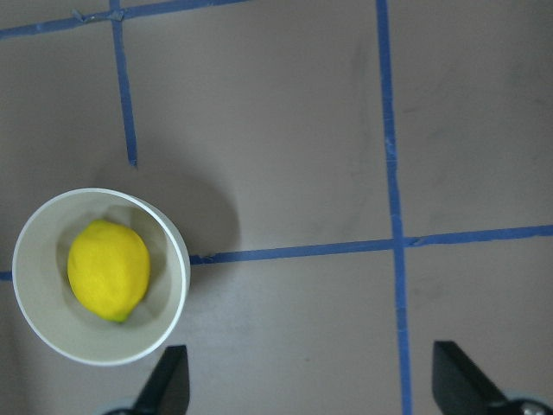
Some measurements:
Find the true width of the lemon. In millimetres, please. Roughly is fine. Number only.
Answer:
74
